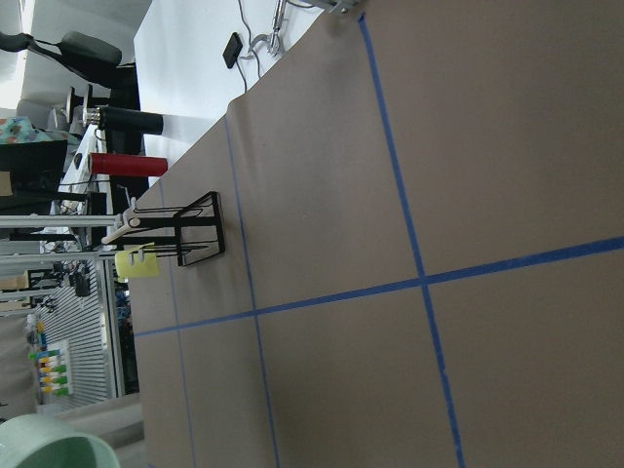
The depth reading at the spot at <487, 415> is 1.5 feet.
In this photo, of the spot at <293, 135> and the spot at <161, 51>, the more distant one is the spot at <161, 51>.
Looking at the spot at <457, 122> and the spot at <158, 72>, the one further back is the spot at <158, 72>.
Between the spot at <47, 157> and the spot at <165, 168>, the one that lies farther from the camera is the spot at <47, 157>.
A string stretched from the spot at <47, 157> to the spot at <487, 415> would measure 7.3 feet.
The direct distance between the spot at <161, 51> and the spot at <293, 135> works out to 3.2 feet.
